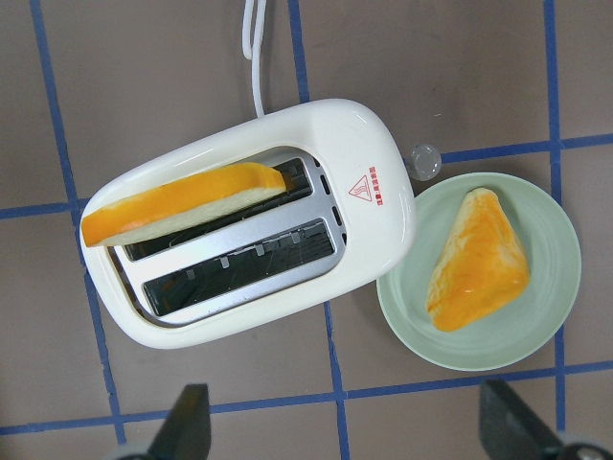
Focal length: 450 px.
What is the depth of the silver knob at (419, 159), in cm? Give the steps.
Actual span ≈ 2.5 cm
Opposite edges: (410, 150), (436, 176)
Span in pixels = √((436 - 410)² + (176 - 150)²) = 37 px
Distance from the camera = focal length · actual span / span in pixels = 450 · 2.5 / 37 = 30.4 cm
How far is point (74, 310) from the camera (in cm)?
47.3
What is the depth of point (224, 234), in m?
0.293
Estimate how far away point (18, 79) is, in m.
0.429
